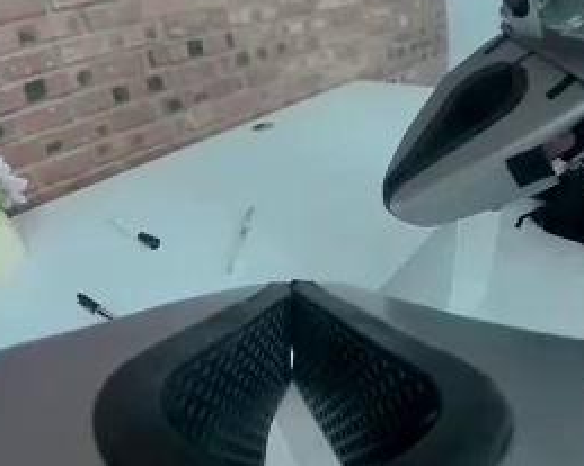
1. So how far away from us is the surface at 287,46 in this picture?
Approximately 89.9 cm
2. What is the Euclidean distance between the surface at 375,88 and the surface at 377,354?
Approximately 108.7 cm
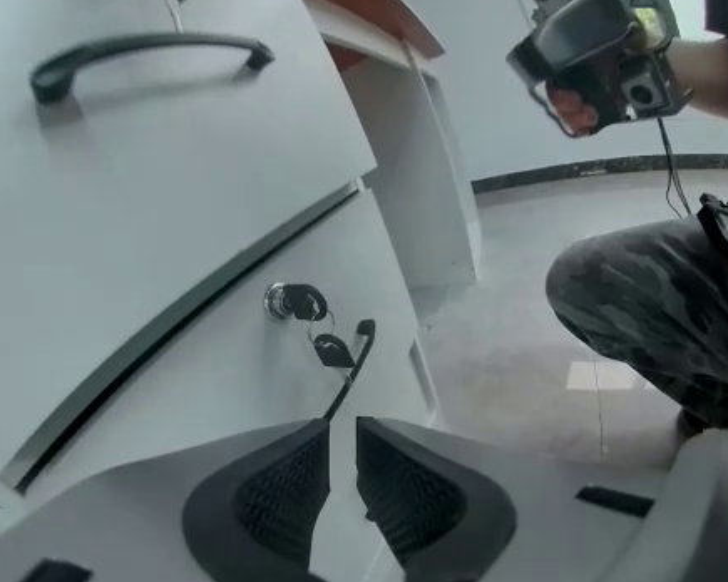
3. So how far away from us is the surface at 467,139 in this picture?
Approximately 143.8 cm
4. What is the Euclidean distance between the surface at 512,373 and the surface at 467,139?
Approximately 153.2 cm
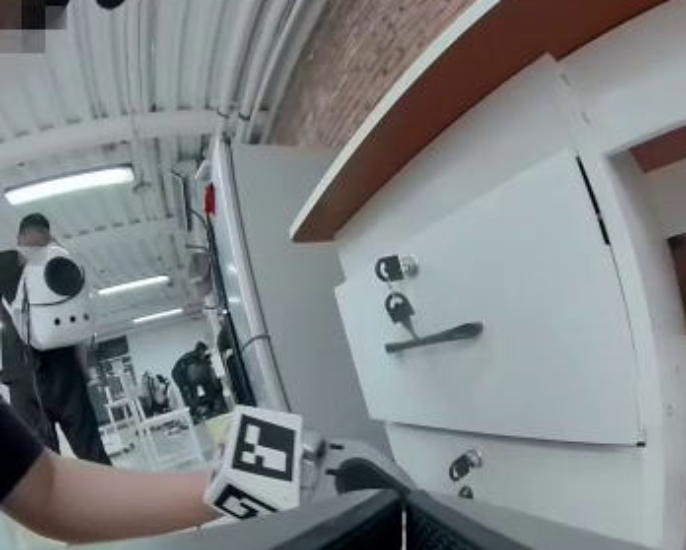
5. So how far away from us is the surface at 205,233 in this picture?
Approximately 213.1 cm
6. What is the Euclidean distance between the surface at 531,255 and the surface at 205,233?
Approximately 226.2 cm
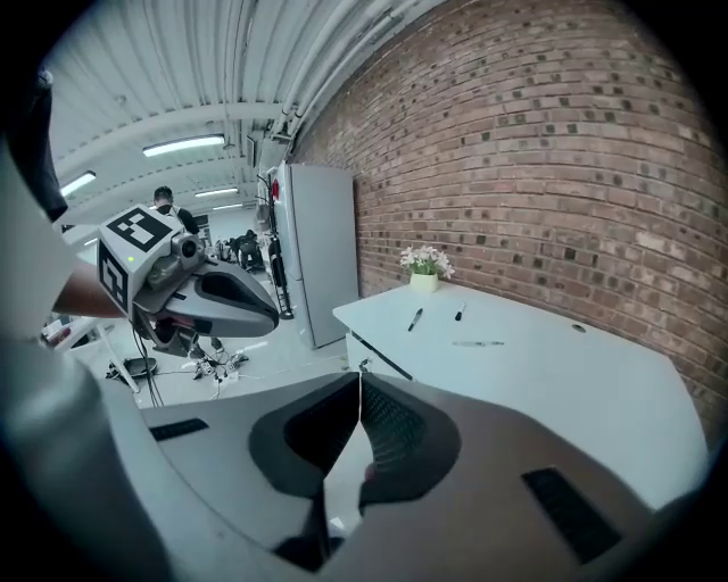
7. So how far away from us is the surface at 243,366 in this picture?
Approximately 128.3 cm
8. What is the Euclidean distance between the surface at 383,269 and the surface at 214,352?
Approximately 191.0 cm
